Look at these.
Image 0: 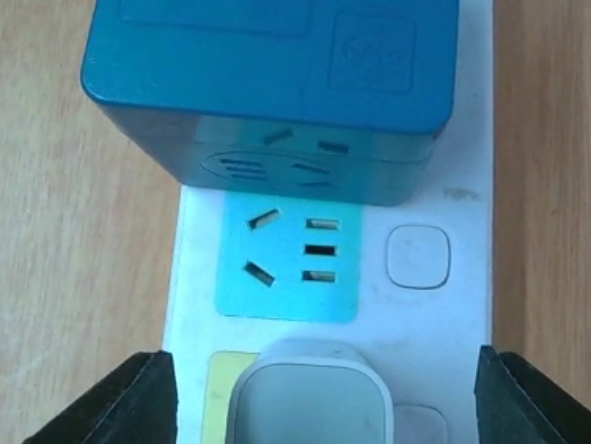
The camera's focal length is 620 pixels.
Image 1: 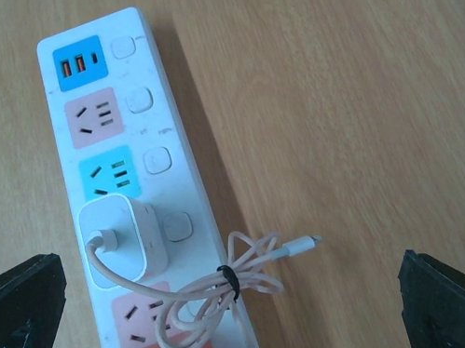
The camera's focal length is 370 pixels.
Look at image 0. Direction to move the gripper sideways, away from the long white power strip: left.
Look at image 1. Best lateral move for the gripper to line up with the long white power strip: left.
